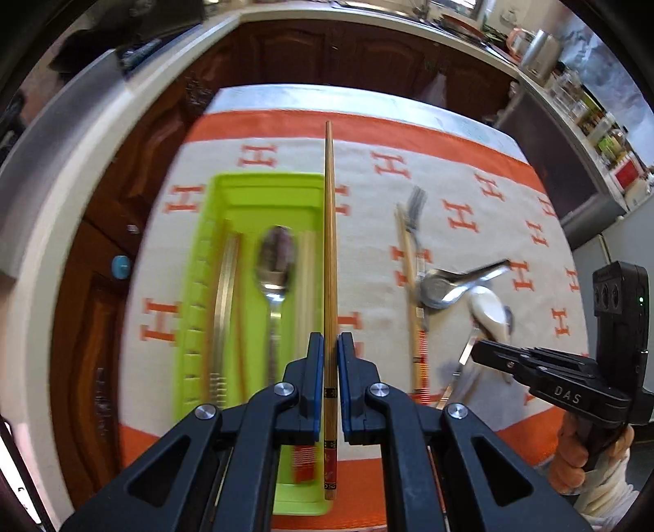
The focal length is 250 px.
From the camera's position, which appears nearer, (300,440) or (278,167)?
(300,440)

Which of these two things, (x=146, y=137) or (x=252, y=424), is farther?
(x=146, y=137)

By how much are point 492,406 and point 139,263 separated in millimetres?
425

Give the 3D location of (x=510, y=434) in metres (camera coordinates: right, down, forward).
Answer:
(0.218, 0.185, 0.193)

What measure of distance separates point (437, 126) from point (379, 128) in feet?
0.43

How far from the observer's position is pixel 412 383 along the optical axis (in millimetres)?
212

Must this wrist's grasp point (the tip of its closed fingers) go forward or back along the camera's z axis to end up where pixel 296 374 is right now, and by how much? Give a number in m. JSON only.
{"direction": "back", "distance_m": 0.041}

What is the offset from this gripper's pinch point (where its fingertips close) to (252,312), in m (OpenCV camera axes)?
(-0.066, -0.003, 0.091)

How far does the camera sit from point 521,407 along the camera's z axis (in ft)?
0.67

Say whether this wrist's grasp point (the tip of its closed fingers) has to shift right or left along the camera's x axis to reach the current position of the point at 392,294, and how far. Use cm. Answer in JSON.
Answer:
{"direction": "right", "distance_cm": 6.6}

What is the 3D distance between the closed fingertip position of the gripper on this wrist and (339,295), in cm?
10.8

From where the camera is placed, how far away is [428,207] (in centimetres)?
28.6

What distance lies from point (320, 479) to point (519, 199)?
48.3 centimetres

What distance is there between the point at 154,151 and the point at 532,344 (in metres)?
0.67

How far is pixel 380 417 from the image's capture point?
0.233 ft

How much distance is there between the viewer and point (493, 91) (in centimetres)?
65.2

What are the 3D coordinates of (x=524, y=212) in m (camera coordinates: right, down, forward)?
(0.330, -0.109, 0.313)

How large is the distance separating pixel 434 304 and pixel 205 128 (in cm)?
39.7

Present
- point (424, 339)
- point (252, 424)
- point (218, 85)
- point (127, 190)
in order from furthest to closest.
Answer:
point (218, 85), point (127, 190), point (424, 339), point (252, 424)

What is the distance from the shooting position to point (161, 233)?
0.24 metres

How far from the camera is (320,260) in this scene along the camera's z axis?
24.0 cm

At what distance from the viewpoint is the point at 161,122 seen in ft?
1.09

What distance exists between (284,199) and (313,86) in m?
0.31

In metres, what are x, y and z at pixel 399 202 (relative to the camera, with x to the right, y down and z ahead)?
(0.088, -0.090, 0.283)

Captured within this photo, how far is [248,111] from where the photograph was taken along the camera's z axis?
327mm

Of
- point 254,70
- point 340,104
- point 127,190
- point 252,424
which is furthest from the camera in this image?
point 254,70

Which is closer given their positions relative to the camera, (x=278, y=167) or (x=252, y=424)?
(x=252, y=424)
